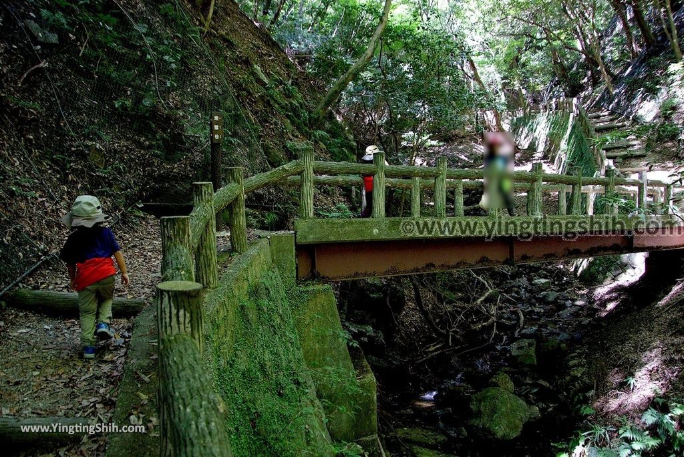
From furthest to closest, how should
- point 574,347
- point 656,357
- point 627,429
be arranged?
point 574,347 → point 656,357 → point 627,429

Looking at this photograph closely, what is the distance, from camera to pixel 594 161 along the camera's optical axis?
52.4 feet

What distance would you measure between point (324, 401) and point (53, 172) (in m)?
6.01

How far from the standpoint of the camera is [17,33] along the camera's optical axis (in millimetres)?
8094

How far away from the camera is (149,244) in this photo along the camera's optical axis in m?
7.33

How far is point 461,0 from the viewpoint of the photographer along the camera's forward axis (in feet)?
78.7

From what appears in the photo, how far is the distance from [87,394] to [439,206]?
5.58 metres

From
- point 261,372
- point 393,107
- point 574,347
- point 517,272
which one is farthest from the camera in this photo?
point 517,272

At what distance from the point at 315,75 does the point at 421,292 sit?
361 inches

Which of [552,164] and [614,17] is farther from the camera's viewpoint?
[614,17]

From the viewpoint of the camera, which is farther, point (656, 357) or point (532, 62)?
point (532, 62)

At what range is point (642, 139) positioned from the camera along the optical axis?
16.4 m

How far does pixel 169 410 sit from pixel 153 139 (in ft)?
29.1

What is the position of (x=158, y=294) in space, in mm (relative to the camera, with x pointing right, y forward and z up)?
(-845, 1987, -306)

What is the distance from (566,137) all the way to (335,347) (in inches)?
702

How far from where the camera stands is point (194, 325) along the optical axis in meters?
2.01

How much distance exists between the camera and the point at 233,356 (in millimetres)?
3441

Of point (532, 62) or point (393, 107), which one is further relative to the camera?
point (532, 62)

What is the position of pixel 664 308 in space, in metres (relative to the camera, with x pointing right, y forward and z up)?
(7.58, 10.12, -1.87)

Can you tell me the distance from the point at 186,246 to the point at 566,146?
797 inches

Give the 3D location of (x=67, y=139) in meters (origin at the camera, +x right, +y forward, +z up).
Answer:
(-5.15, 8.09, 1.66)

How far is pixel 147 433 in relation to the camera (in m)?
2.51

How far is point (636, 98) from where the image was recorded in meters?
20.0
